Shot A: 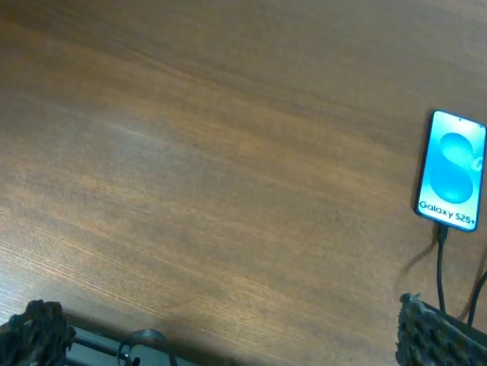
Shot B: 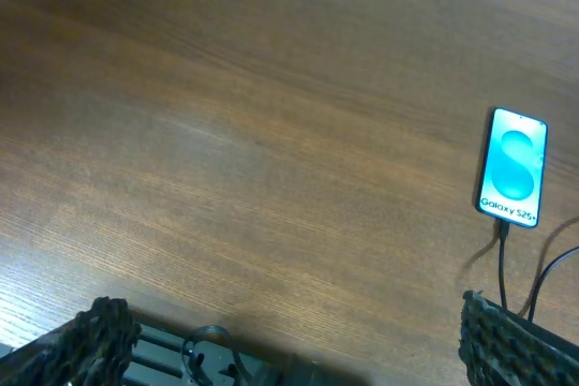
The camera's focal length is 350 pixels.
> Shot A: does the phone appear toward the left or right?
Right.
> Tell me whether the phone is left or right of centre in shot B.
Right.
